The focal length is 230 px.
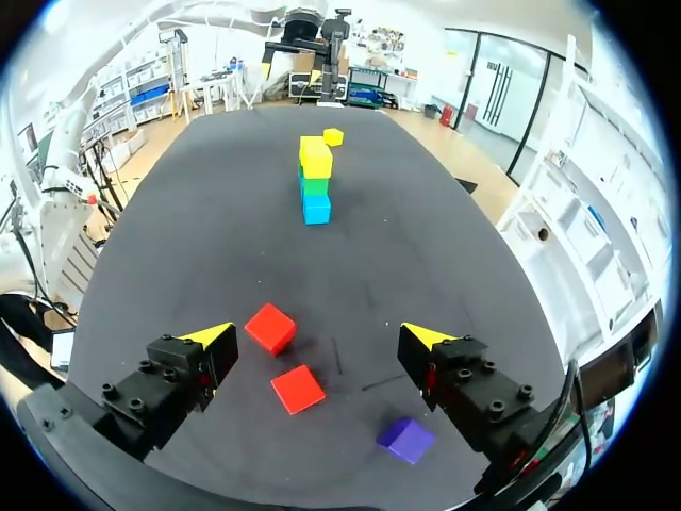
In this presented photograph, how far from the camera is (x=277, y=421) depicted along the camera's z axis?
14.0 centimetres

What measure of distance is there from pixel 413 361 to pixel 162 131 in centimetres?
419.8

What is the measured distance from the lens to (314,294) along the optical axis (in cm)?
22.4

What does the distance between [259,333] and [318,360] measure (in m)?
0.059

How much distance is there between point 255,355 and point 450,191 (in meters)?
0.431

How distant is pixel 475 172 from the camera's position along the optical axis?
233.1 centimetres

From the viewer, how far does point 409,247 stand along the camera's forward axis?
0.279 m

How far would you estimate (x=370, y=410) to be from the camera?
0.152 metres

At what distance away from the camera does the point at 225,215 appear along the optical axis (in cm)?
28.6

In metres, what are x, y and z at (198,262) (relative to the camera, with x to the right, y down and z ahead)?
(-0.149, 0.017, 0.233)

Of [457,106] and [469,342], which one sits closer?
[469,342]

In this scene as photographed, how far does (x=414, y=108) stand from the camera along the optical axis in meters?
3.940

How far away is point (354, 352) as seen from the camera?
188 mm

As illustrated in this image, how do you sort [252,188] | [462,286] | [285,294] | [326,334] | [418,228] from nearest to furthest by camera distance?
[326,334] < [285,294] < [462,286] < [418,228] < [252,188]

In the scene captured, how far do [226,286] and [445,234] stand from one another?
30.2 centimetres

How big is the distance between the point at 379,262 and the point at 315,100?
396.6 centimetres

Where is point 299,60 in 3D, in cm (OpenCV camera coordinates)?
(-44.5, -316.4, 278.2)

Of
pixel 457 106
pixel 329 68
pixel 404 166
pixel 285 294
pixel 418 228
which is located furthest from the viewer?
pixel 457 106

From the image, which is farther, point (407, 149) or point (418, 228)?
point (407, 149)

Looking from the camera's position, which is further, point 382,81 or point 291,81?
point 382,81

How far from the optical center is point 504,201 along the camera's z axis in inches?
78.69

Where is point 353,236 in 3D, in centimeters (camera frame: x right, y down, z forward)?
(3.5, -1.4, 28.1)

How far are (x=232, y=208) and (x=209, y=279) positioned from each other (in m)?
0.119
